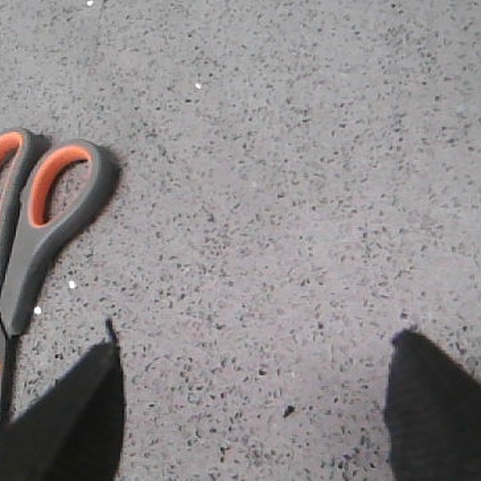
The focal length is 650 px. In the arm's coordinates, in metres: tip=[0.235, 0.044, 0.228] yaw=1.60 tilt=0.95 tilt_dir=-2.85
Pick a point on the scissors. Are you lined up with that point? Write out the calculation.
Scissors: pixel (8, 266)
Going straight down, the gripper lands at: (391, 478)
Gap right in the picture ≈ -0.154 m
Gap up in the picture ≈ 0.100 m
Picture right, in the arm's axes = (cos(yaw), sin(yaw)) = (cos(1.60), sin(1.60)) = (-0.029, 1.000)
Picture up, in the arm's axes = (-sin(yaw), cos(yaw)) = (-1.000, -0.029)
Move = gap right * picture right + gap up * picture up = -0.154 * (-0.029, 1.000) + 0.100 * (-1.000, -0.029) = (-0.096, -0.157) m
New position = tip + move = (0.235, 0.044) + (-0.096, -0.157) = (0.139, -0.113) m
Length of the move = sqrt((-0.096)^2 + (-0.157)^2) = 0.184 m
Lined up (within 0.02 m)? 0.184 >= 0.02, so no
